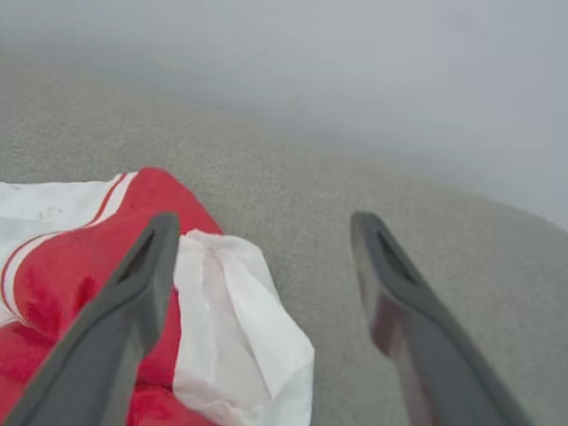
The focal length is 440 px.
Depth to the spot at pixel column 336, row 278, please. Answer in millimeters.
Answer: About 298 millimeters.
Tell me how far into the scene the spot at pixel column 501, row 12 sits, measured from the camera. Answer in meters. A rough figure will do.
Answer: About 0.41 meters.
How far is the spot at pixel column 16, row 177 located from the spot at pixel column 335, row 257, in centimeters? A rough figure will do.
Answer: About 23 centimeters.
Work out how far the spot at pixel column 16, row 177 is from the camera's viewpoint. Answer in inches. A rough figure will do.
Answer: About 11 inches.
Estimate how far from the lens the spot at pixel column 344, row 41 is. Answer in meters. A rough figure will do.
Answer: About 0.47 meters.
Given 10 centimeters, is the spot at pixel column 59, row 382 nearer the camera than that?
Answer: Yes.
